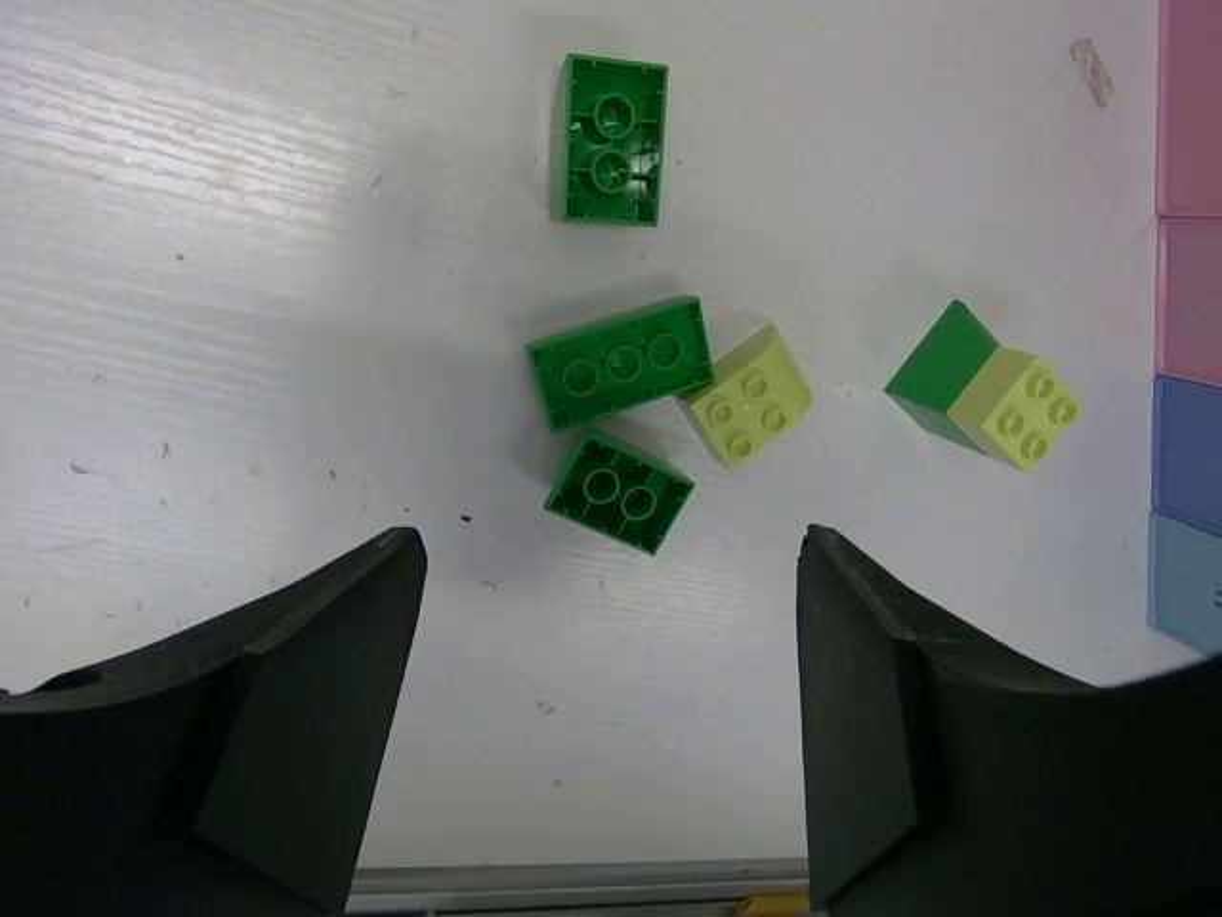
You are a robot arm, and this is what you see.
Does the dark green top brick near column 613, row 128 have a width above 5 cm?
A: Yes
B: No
B: No
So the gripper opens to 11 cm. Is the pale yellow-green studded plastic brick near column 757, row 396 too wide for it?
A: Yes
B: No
B: No
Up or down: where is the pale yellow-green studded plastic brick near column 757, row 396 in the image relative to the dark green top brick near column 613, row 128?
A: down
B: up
A: down
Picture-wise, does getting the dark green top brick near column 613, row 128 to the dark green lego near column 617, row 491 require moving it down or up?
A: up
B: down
B: down
